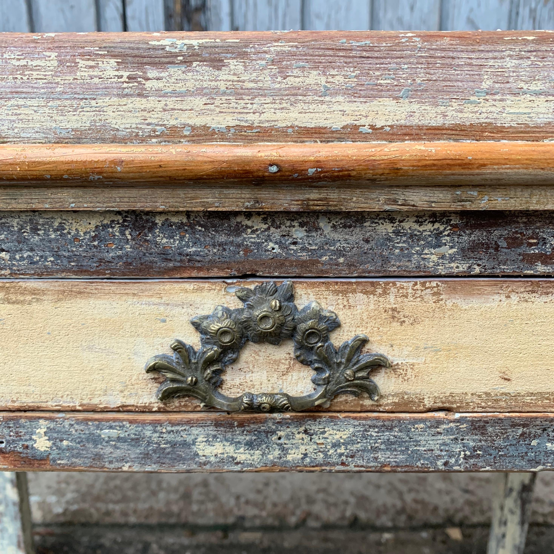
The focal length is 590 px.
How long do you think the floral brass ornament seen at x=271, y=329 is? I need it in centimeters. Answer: Around 11.3 cm
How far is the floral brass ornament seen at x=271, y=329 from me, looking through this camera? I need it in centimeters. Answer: Around 27.4 cm
